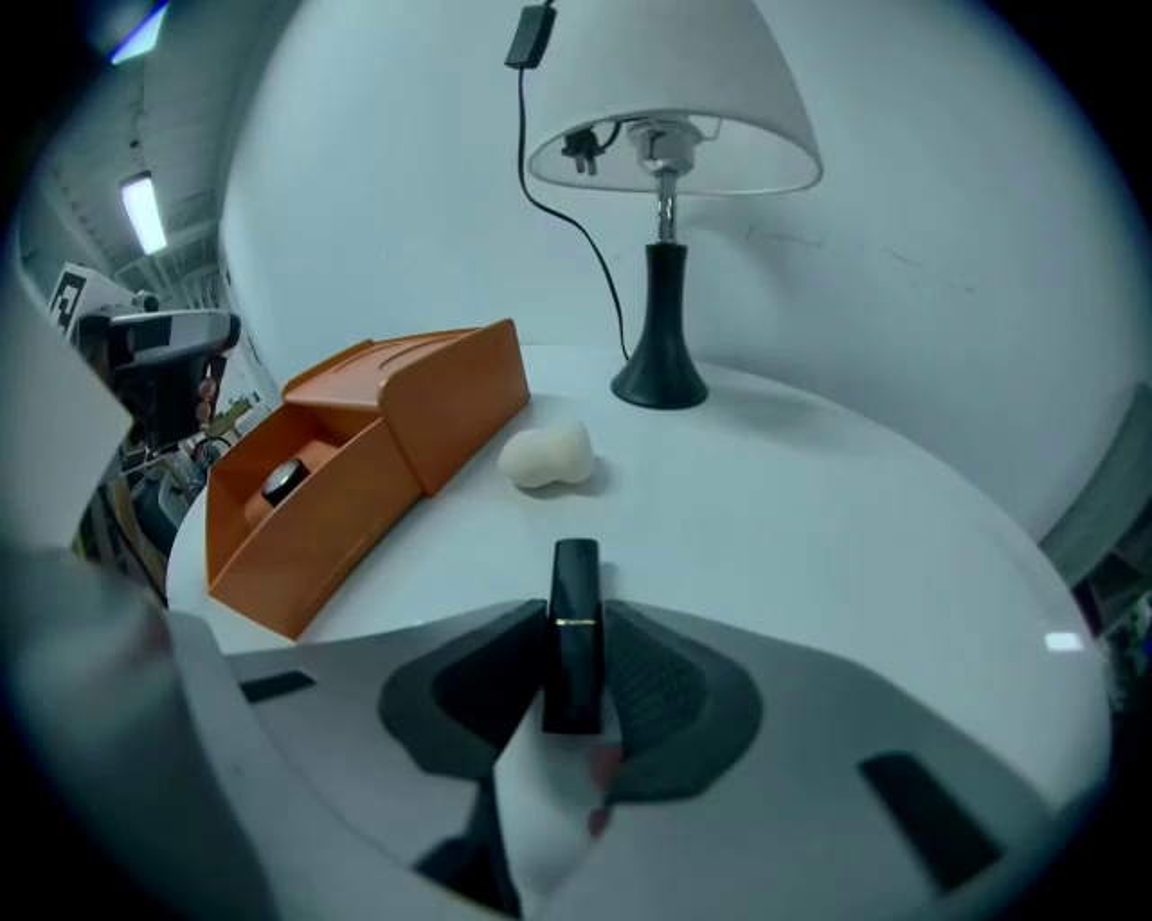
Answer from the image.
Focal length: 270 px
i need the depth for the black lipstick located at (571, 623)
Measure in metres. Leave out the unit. 0.101
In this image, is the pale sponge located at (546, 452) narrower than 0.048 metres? Yes.
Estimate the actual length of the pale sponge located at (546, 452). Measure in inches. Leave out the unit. 2.3
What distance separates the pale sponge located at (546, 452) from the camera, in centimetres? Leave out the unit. 15.0
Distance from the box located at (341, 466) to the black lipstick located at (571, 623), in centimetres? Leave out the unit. 13.5
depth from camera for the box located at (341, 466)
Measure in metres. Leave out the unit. 0.114
